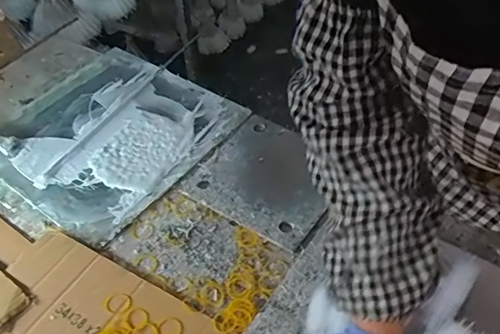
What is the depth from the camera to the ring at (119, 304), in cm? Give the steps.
Edge pixels: (103, 304), (132, 304)
Real span across the line of sight ≈ 3.5 cm
Span in the image = 132 - 103 = 29 px
Focal length ≈ 490 px
Depth = focal length * real span / span in the image = 490 * 3.5 / 29 = 59.1 cm
